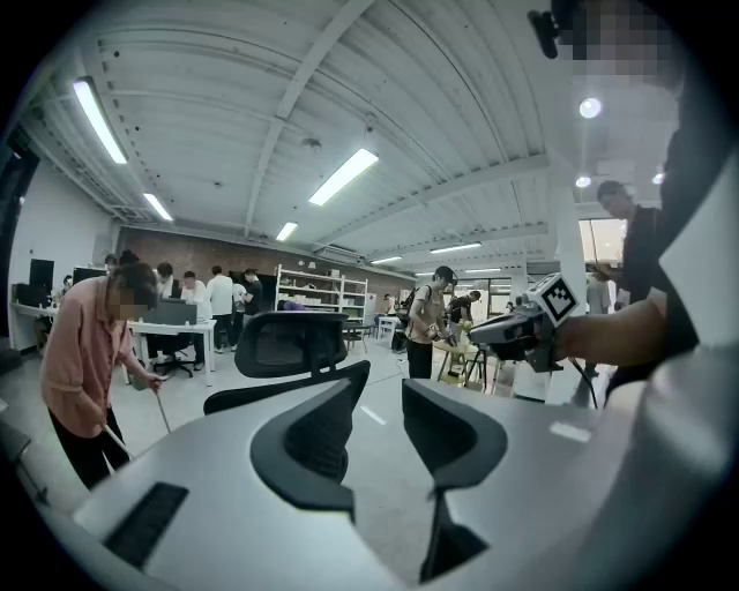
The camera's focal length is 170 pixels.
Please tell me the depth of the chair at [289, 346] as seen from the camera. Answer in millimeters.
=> It's about 422 mm away.
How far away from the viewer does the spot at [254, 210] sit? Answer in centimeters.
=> It's about 306.7 cm away.
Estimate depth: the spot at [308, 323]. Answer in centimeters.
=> Depth: 44.3 cm.
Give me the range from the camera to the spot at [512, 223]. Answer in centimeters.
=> Around 280.4 cm.
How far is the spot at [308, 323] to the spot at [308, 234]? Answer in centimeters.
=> Estimated: 463.3 cm.
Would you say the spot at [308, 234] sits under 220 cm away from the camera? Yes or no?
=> No
